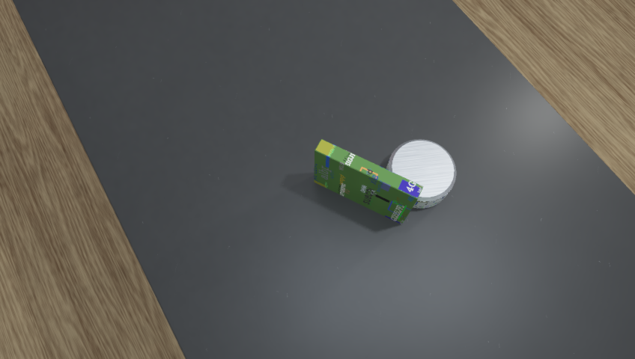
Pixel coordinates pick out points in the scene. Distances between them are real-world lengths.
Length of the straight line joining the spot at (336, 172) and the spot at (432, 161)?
around 0.128 meters
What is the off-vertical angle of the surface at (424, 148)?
around 90 deg
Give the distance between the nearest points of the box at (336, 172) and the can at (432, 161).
around 0.008 meters
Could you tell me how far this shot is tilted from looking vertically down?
around 22 deg
